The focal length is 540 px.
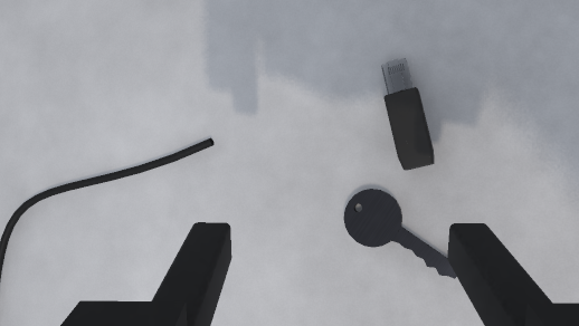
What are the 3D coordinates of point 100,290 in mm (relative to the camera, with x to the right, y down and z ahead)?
(-104, 70, 302)

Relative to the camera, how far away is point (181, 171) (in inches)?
11.42

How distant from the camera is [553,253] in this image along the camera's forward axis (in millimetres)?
229

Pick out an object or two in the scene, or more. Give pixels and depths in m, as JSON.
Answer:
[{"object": "plug", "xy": [407, 116], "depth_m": 0.241}, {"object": "key", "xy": [388, 228], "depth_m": 0.249}]

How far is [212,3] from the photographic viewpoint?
0.291 m

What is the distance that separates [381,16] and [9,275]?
0.258 meters

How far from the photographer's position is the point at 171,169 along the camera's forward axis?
0.292 metres

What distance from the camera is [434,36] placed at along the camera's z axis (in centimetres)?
25.1

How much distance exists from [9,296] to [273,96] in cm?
19.7

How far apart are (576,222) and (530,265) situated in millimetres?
26

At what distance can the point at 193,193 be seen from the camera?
0.941 ft

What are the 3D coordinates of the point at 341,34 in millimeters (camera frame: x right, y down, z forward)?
(26, -64, 266)

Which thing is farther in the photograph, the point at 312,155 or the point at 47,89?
the point at 47,89

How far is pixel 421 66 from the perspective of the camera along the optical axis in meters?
0.252

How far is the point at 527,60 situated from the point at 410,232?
0.093 m

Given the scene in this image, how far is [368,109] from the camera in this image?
0.259 metres
